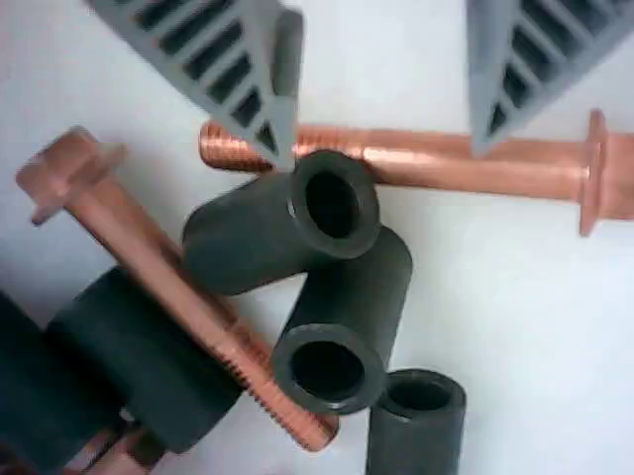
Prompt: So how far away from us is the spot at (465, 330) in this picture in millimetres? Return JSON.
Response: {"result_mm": 170}

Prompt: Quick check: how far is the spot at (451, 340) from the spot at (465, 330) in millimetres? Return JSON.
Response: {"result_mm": 7}

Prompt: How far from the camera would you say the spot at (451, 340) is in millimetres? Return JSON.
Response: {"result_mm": 170}

